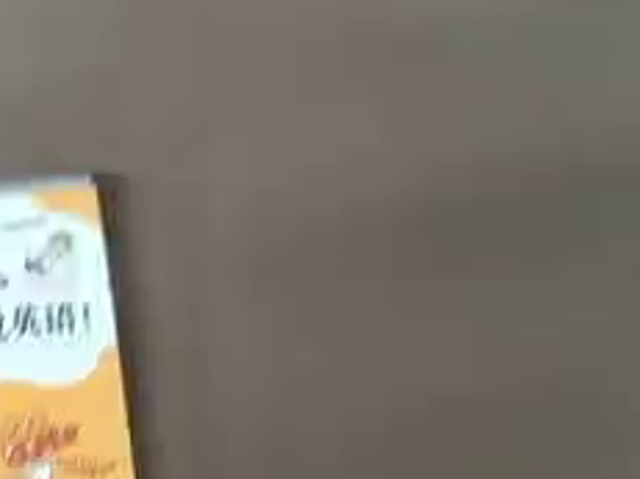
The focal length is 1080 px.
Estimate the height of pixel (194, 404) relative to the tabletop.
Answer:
0 millimetres
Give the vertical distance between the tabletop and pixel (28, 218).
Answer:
29 millimetres
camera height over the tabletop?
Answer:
534 millimetres
